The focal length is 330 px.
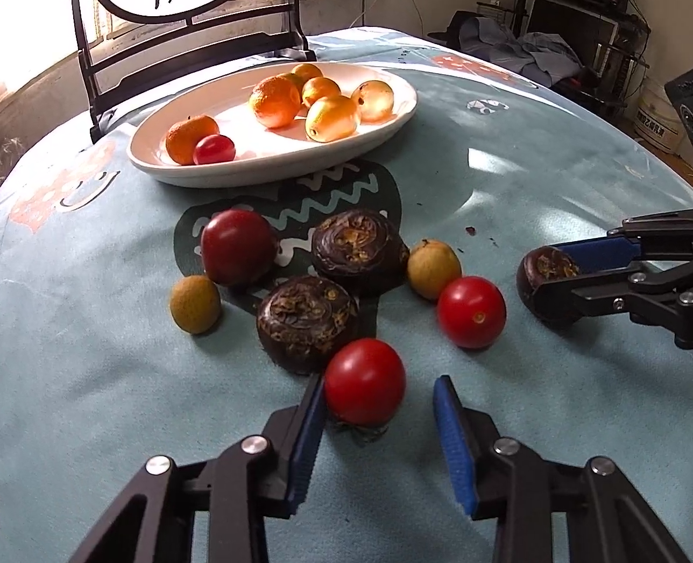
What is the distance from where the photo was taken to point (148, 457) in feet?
0.351

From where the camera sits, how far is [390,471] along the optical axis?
0.346 feet

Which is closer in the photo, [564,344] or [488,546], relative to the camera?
[488,546]

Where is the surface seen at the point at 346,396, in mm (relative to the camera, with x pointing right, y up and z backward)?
(0, -38, -105)

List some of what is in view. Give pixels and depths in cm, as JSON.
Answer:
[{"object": "white oval plate", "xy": [164, 168], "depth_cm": 17.7}, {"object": "black chair", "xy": [188, 58], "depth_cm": 39.1}, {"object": "worktop", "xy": [514, 184], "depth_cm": 20.9}, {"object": "dark red tomato", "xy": [238, 247], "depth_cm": 14.3}, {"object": "small tan fruit", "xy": [195, 303], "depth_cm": 13.6}]

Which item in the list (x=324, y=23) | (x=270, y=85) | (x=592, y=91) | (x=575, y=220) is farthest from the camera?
(x=324, y=23)

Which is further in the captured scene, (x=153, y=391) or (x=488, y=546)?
(x=153, y=391)

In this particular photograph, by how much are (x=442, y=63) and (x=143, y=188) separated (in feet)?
1.441

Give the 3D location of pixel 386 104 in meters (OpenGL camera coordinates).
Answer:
(0.030, 0.147, -0.246)

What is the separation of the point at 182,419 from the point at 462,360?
4.84 inches

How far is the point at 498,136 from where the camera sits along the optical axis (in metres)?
0.256

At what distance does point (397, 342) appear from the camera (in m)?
0.139

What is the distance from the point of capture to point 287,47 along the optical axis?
0.459m

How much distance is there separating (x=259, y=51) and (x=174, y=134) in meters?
0.355

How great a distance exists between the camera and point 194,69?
0.407 metres

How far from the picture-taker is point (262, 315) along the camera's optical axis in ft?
0.427

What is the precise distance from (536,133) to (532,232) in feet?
0.505

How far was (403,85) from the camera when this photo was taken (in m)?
0.266
